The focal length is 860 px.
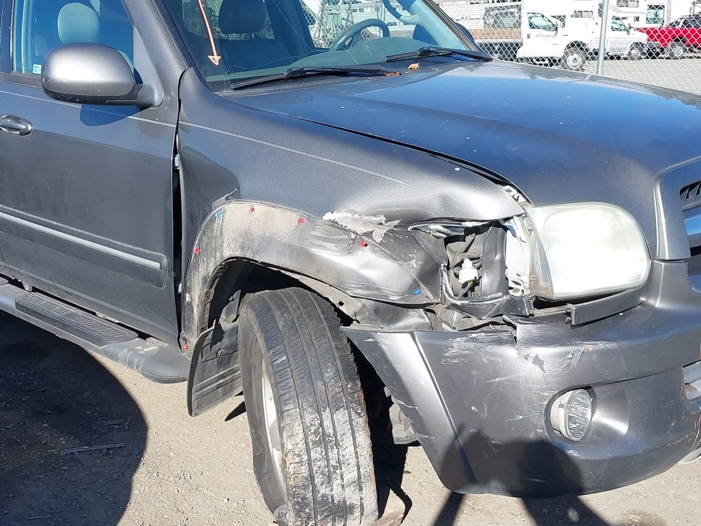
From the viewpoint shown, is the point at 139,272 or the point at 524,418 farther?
the point at 139,272

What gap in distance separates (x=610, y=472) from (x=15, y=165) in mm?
2621

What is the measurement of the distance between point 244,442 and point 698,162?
205cm

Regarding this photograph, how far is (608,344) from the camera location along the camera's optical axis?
227cm

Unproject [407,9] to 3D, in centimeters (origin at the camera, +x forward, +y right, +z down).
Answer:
(394, 26, -117)

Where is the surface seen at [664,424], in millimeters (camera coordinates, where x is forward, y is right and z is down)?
(2380, 831, 427)

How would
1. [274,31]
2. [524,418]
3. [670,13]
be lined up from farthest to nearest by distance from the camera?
[670,13], [274,31], [524,418]

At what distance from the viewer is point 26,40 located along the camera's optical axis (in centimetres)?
359

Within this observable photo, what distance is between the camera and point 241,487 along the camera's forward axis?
10.7ft

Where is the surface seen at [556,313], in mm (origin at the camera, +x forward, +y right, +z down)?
(2314, 539, 130)

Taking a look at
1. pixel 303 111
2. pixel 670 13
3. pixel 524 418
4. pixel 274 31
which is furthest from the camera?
pixel 670 13

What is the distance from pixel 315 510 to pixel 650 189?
4.43 feet

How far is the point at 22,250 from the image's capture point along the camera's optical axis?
3.75 m

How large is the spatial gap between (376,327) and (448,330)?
208mm

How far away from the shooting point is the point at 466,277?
235 cm

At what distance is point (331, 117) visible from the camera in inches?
106

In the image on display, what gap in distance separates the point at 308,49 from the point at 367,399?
137cm

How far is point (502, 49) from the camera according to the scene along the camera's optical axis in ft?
51.2

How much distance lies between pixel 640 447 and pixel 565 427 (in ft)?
0.68

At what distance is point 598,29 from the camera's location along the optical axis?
63.9 ft

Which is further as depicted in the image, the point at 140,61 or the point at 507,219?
the point at 140,61

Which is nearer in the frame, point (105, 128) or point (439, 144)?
point (439, 144)

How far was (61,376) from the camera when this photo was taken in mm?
4150
